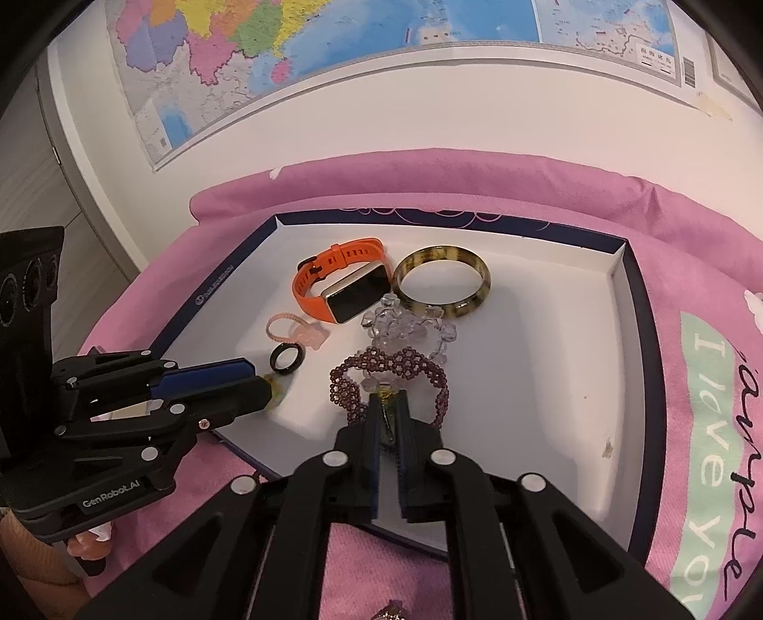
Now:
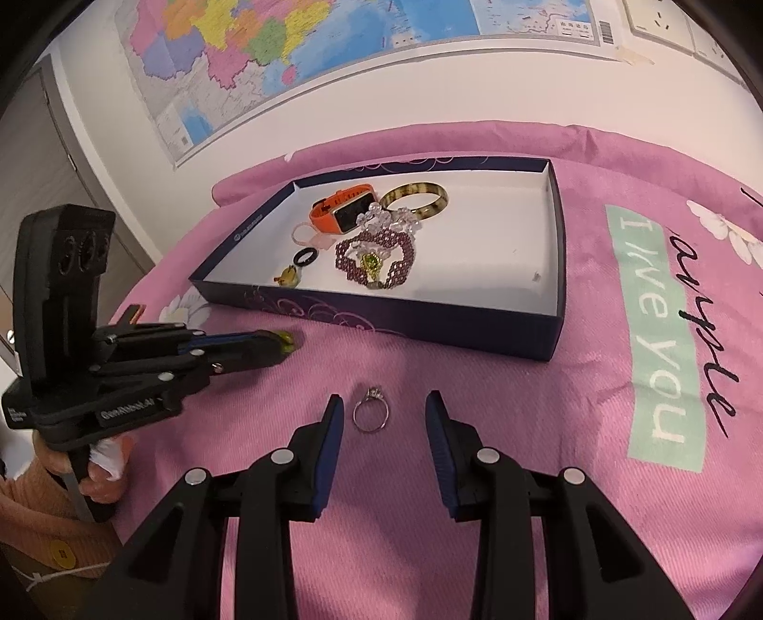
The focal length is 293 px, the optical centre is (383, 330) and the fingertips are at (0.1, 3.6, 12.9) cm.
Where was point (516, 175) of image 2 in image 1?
[580, 252]
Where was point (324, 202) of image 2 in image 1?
[315, 262]
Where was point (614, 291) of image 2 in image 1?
[682, 455]
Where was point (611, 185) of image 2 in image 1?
[683, 275]
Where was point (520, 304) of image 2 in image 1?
[585, 497]
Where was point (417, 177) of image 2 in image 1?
[446, 236]
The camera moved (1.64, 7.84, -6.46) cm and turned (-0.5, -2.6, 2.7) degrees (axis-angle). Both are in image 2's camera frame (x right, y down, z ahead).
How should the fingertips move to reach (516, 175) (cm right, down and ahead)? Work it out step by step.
In image 1: (580, 252)
Lens distortion: too large to triangulate
Depth by eye ≈ 21.2 cm
Right of the camera ≈ 11.7 cm
Down from the camera ≈ -13.6 cm
Offset = (right, down, depth) - fingertips = (11.7, -13.6, 21.2) - (0.1, 3.6, 12.9) = (11.6, -17.2, 8.3) cm
If I closed now, would that point be between the fingertips? no
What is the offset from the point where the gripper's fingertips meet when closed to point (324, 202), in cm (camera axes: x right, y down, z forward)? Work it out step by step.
In image 1: (315, 262)
Lens distortion: too large to triangulate
Depth by eye ≈ 26.8 cm
Right of the camera ≈ -5.8 cm
Down from the camera ≈ -12.7 cm
Offset = (right, down, depth) - fingertips = (-5.8, -12.7, 26.8) - (0.1, 3.6, 12.9) = (-5.9, -16.3, 13.9) cm
If I closed now, would that point be between the fingertips? no
